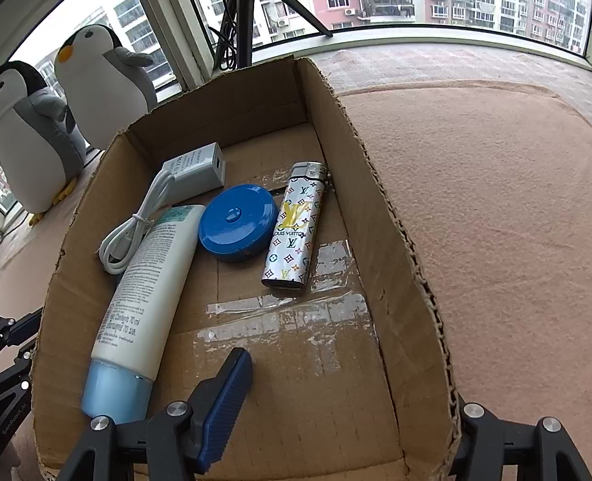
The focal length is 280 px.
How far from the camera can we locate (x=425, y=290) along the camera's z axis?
75 mm

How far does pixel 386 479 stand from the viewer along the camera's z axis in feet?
0.270

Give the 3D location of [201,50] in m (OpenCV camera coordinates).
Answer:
(-0.158, -0.311, 0.366)

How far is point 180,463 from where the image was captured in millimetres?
50

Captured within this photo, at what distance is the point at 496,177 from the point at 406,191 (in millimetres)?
77

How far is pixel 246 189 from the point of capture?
0.605ft

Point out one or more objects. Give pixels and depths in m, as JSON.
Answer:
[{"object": "patterned lighter", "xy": [293, 231], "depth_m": 0.160}, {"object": "cardboard box", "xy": [420, 282], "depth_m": 0.075}, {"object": "blue round case", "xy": [238, 230], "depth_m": 0.168}, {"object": "white tube", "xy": [148, 282], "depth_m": 0.146}]

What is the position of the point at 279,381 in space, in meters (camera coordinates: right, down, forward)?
(-0.009, 0.067, 0.124)

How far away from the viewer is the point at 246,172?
0.221 metres

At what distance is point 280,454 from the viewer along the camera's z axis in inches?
4.09

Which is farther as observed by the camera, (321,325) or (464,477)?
(321,325)

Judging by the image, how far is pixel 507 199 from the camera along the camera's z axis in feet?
0.521

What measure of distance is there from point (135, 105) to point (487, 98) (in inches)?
17.90

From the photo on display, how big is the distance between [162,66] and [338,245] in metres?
0.502

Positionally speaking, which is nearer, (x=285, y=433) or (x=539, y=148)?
(x=285, y=433)

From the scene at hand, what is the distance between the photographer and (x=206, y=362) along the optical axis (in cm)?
13.9

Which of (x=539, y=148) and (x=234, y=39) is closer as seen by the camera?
(x=539, y=148)

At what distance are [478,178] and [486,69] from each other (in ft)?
0.932
